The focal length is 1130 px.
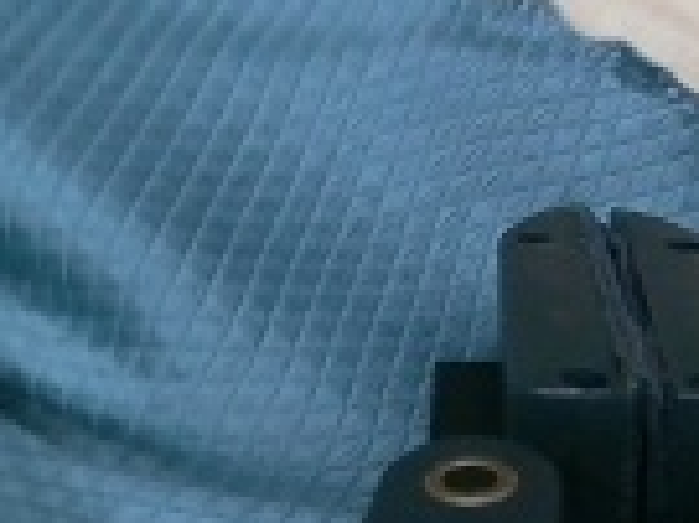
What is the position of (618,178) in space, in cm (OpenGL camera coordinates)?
(2.6, 0.8, -10.4)

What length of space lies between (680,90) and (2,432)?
0.08 m

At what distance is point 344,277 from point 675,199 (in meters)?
0.03

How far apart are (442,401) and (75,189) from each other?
0.04 metres

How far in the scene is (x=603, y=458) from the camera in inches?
2.90

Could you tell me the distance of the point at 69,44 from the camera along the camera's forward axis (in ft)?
0.37

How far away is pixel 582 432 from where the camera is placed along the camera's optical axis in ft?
0.24

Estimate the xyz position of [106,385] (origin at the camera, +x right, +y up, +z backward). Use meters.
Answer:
(-0.019, -0.010, -0.096)

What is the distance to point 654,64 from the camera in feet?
0.40

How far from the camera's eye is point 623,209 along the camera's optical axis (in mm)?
100

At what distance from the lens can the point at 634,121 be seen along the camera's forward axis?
4.22 inches

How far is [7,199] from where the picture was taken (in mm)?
101

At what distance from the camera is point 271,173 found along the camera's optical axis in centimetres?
10.4

